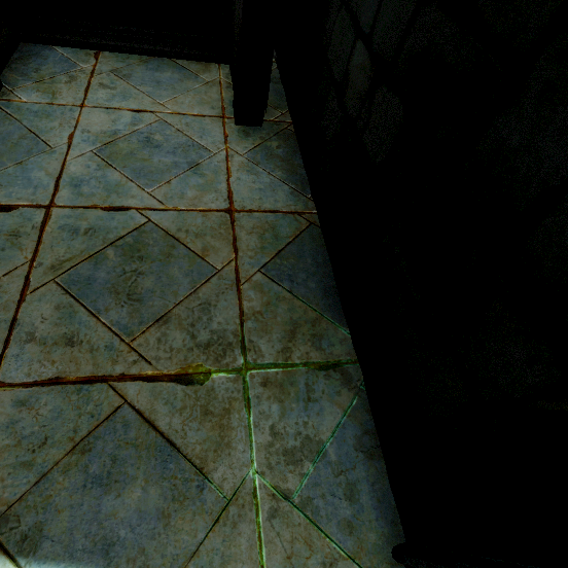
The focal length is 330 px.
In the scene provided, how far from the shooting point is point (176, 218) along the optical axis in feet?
7.45

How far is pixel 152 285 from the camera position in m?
1.95

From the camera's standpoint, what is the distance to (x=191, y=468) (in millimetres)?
1467

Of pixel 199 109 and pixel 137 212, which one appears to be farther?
pixel 199 109

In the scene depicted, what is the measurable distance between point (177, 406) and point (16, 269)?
1.26 metres

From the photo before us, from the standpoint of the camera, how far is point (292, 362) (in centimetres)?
185

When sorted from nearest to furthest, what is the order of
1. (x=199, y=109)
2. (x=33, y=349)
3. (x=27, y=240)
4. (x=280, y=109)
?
(x=33, y=349)
(x=27, y=240)
(x=199, y=109)
(x=280, y=109)

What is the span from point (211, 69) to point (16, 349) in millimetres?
3282

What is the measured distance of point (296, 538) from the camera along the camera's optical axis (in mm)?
1405

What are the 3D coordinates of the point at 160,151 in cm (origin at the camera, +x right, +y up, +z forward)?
(-101, 106, 263)

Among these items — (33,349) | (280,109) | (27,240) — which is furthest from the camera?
(280,109)

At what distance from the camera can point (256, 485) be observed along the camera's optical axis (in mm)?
1485

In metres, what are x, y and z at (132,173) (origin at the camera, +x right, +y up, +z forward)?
(-1.15, 0.83, 2.43)

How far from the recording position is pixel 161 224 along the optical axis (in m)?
2.21

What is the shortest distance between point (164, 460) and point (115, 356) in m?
0.58

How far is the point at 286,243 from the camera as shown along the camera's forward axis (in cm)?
234

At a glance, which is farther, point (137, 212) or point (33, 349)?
point (137, 212)

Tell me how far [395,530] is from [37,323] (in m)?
2.04

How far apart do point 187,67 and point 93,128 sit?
1389 mm

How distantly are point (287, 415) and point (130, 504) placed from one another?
80cm

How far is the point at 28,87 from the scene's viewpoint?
2.77 m

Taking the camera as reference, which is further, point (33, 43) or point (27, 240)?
point (33, 43)

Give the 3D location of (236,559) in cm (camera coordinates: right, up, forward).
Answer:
(-20, -113, 132)
